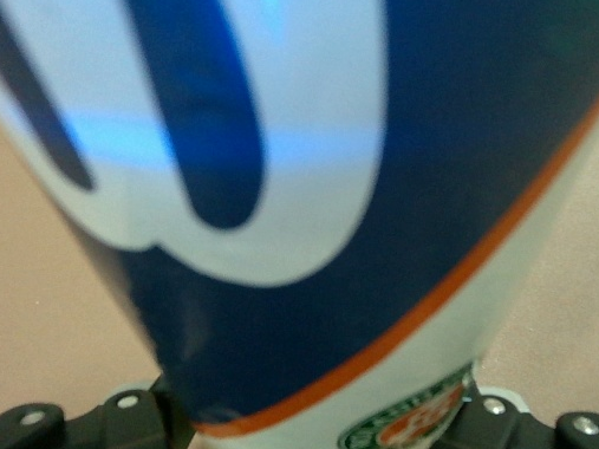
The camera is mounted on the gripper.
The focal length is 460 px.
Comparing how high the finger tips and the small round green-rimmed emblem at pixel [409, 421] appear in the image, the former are higher.
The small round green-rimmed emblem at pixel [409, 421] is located 3.4 in from the end effector's fingertips.
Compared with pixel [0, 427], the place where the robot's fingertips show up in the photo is higher.
